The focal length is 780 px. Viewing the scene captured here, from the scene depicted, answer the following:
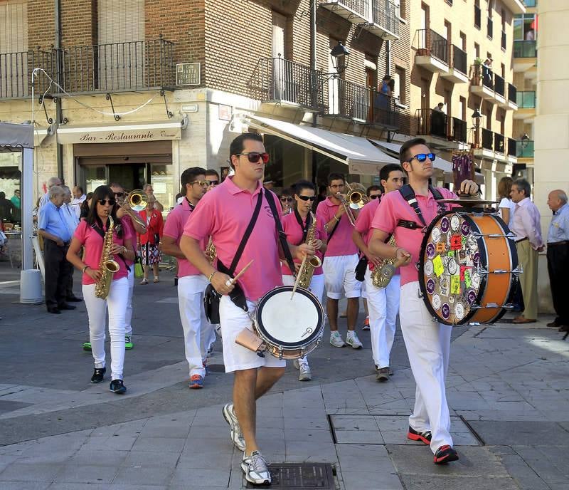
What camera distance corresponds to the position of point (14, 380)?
721cm

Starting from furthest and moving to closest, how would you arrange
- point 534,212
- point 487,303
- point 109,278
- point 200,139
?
point 200,139, point 534,212, point 109,278, point 487,303

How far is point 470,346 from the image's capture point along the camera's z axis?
8906 mm

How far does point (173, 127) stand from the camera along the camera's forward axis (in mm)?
17812

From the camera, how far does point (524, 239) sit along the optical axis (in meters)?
10.7

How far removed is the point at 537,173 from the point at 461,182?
24.2 ft

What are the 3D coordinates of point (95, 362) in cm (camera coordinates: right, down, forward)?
(-171, 107, 705)

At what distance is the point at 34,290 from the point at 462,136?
2764 cm

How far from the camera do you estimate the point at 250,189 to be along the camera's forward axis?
4.89 m

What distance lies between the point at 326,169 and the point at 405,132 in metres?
6.91

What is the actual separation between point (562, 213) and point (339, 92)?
14.5 metres

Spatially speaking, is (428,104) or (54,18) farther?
(428,104)

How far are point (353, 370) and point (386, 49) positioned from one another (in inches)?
892

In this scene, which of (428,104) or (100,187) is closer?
(100,187)

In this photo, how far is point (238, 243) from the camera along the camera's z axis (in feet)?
15.6

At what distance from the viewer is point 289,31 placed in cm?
2186

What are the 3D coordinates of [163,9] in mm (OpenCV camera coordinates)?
(-2792, -5444, 18047)

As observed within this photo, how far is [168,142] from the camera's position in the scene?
60.0 feet

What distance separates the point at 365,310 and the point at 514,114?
4211 cm

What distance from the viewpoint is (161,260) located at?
18.1 m

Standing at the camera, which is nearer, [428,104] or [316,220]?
[316,220]

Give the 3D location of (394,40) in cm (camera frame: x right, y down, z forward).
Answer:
(412, -764, 2923)

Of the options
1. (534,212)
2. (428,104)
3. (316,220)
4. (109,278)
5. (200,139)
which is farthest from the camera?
(428,104)
